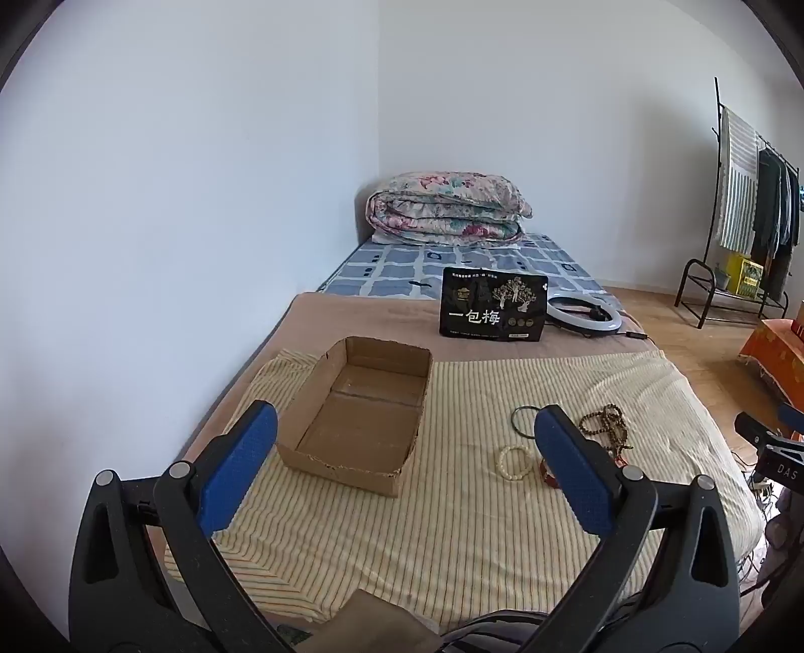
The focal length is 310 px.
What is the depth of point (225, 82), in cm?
37.3
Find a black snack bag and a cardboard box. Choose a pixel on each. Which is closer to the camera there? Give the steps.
Black snack bag: at (490, 305), depth: about 65.1 cm
Cardboard box: at (350, 427), depth: about 44.3 cm
Compare the depths: 44.3 < 65.1
Answer: cardboard box
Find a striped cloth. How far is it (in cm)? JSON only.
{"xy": [470, 543], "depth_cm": 28.5}
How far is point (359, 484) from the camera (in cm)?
33.8
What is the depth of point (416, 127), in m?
1.549
